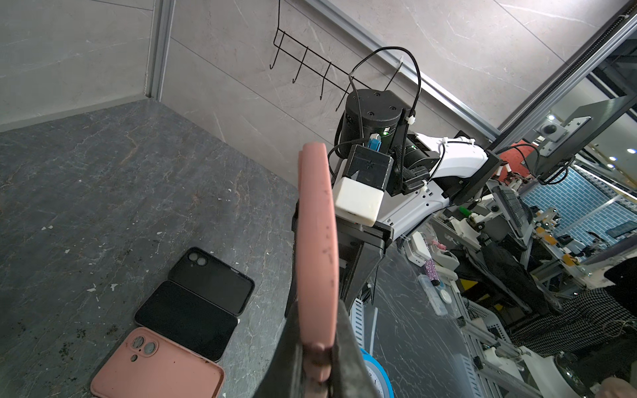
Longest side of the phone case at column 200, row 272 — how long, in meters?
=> 0.149 m.
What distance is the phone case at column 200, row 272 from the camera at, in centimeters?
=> 42.5 cm.
